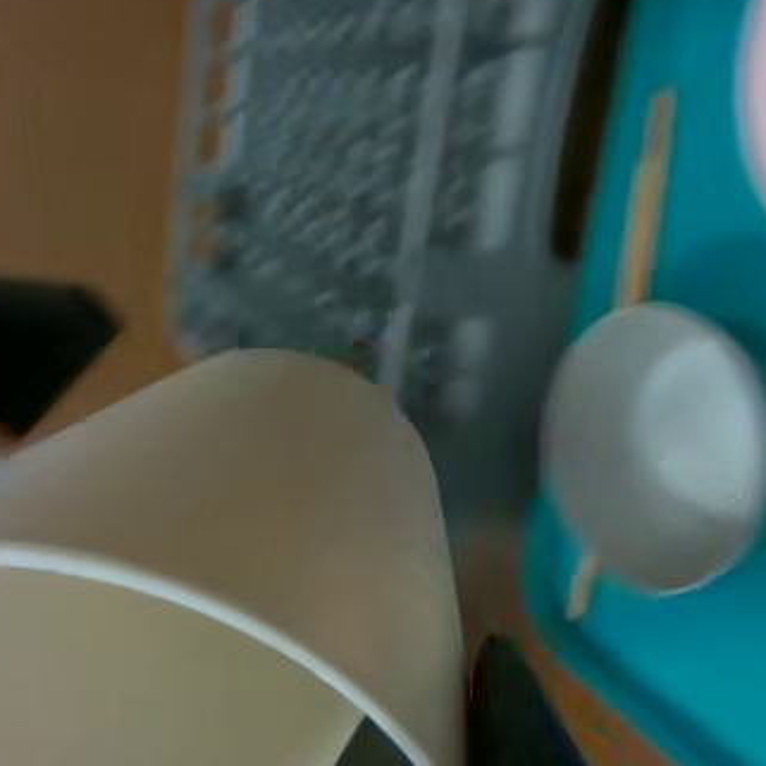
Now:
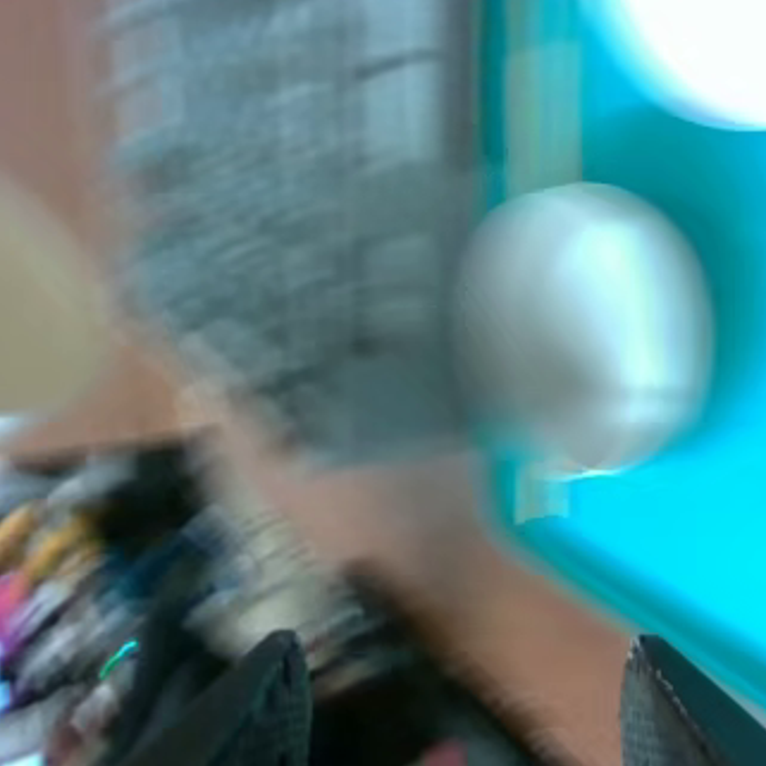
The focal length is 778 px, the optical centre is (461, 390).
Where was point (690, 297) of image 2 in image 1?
[765, 430]
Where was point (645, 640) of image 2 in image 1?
on the gripper
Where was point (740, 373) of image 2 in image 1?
out of view
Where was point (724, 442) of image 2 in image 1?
out of view
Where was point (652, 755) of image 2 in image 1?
on the gripper
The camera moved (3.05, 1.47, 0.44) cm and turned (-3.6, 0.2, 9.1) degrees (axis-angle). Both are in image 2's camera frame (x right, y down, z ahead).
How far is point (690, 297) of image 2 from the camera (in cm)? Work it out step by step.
Match in image 1: (765, 430)
Lens distortion: small
With the camera's turn undone = (765, 430) rotated by (3.6, -0.2, -9.1) degrees = (761, 333)
Parallax in x = 761 - 690 = 71 px
Pixels from centre = 761 - 461 = 300 px
Depth = (focal length × move right - pixels from centre × move ahead) / parallax = (778 × 3.05 - 300 × 0.44) / 71 = (2372.9 - 132) / 71 = 2240.9 / 71 = 31.6 cm
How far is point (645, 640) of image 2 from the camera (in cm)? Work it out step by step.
Match in image 1: it moves with the camera, so can't triangulate
Estimated depth ≈ 9.0 cm
